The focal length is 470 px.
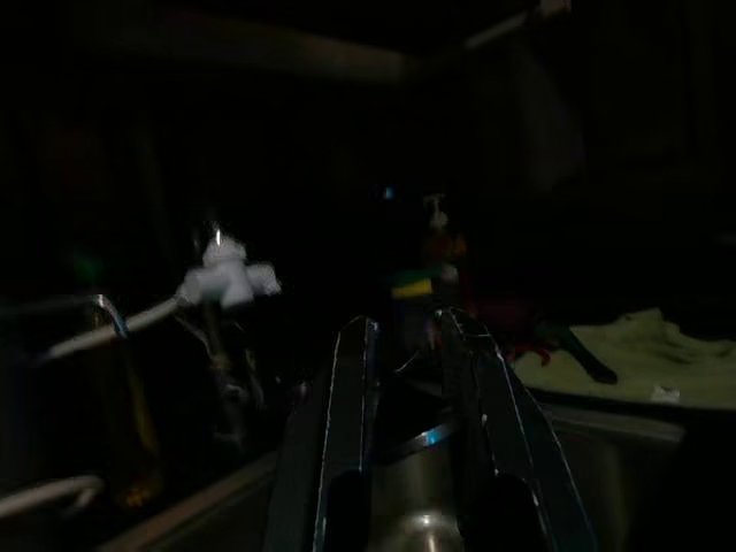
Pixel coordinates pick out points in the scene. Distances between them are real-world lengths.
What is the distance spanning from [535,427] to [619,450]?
0.52 m

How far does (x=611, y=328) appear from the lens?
2.374 ft

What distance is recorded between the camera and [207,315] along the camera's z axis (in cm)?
50.3

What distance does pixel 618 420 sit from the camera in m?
0.54

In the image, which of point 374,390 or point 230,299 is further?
point 230,299

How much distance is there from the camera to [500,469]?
0.07 metres

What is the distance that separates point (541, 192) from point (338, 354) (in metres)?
0.86

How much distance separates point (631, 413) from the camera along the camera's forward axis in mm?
536

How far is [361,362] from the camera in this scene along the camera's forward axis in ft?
0.28

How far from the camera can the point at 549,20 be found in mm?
840

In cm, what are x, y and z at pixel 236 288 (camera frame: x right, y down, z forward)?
(-12.9, 1.5, 44.1)

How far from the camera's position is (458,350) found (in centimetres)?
9.2

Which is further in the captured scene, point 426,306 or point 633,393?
point 426,306

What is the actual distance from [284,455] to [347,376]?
0.02m

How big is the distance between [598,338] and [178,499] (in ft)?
1.99

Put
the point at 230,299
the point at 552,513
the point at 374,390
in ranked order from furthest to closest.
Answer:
the point at 230,299
the point at 374,390
the point at 552,513

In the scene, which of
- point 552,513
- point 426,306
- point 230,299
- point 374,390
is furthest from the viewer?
point 426,306

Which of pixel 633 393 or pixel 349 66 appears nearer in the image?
pixel 633 393

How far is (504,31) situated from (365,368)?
956 millimetres

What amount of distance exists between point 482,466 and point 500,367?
1.9 centimetres

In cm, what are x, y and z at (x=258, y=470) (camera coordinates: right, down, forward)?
(-12.9, 22.7, 52.6)

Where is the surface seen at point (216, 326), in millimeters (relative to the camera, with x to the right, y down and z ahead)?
(-172, 60, 516)

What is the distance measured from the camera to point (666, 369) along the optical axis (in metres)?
0.59
